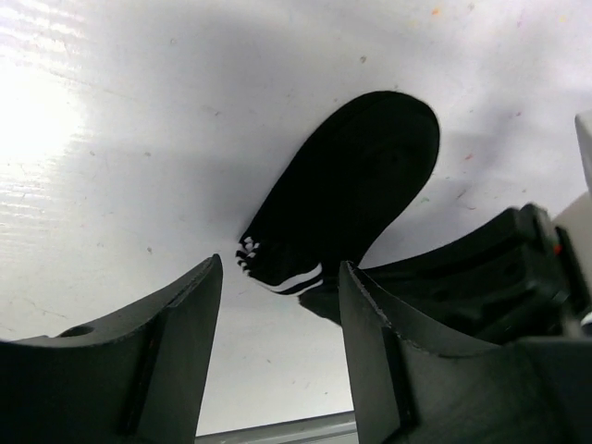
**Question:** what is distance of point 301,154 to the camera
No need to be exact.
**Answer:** Around 19 centimetres.

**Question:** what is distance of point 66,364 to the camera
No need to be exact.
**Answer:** Around 5 centimetres.

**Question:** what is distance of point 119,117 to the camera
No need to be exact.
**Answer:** Around 15 centimetres.

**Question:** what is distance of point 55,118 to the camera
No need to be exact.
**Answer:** Around 14 centimetres.

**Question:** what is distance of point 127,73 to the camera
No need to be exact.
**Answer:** Around 14 centimetres.

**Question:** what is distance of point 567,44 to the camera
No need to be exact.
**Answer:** Around 22 centimetres.

